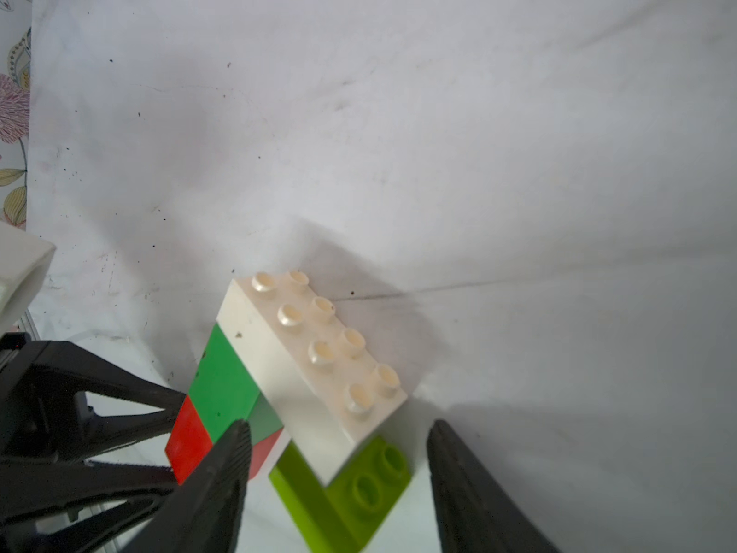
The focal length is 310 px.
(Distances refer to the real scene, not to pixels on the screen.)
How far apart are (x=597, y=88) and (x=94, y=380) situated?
21.6 cm

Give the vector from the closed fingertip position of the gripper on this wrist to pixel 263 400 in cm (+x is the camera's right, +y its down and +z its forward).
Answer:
(-2.6, -1.0, 0.3)

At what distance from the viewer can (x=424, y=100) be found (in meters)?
0.094

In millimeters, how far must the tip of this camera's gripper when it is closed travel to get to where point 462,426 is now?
37

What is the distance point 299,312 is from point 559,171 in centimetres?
7.8

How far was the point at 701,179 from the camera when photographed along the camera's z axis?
0.226 feet

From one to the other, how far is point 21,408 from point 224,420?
0.341 feet

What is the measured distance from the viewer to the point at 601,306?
7.9 cm

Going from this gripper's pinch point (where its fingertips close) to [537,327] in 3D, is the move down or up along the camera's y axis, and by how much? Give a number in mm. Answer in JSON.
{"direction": "up", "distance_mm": 36}

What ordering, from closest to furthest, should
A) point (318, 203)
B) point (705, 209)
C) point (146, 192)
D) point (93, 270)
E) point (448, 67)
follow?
point (705, 209), point (448, 67), point (318, 203), point (146, 192), point (93, 270)

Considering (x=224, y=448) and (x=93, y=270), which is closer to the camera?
(x=224, y=448)

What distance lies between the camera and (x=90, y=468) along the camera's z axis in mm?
112

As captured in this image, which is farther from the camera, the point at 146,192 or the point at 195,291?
the point at 146,192

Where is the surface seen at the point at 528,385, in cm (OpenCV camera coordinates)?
(4.2, 2.7, 8.8)

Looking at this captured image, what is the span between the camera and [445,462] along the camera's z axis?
0.087 meters

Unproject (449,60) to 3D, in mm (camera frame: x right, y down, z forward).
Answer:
(23, -58, 90)

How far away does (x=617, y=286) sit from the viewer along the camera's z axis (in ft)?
0.252

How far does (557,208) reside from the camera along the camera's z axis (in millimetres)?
81

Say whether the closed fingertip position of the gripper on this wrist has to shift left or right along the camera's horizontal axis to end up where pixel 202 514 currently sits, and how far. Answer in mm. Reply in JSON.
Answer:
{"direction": "left", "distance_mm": 26}

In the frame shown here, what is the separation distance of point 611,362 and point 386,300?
59mm

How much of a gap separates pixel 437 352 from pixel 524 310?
0.027 meters

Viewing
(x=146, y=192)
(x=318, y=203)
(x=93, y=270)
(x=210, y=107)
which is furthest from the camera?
(x=93, y=270)

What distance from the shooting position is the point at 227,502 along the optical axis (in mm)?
78

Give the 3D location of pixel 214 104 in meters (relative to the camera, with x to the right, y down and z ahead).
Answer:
(-0.080, -0.082, 0.149)

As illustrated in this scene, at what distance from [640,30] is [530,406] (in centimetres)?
8.5

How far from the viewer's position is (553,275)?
0.083 meters

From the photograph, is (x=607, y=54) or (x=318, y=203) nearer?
(x=607, y=54)
